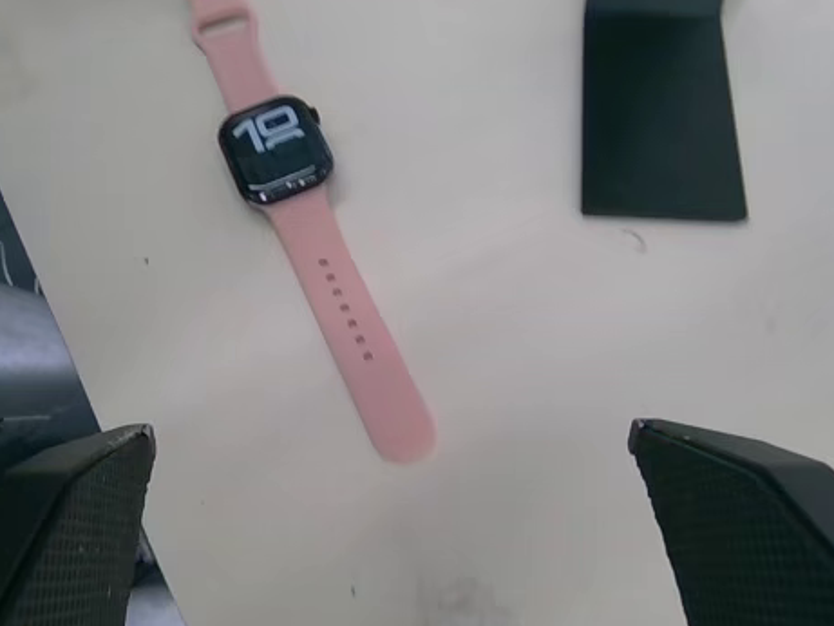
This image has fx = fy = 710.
Input: If an object at the centre and the watch were listed from right to left, would the watch be listed before or after the centre object?
Output: after
Input: To bring the watch to the middle of the view, should the image content be dragged right or left?
Output: right
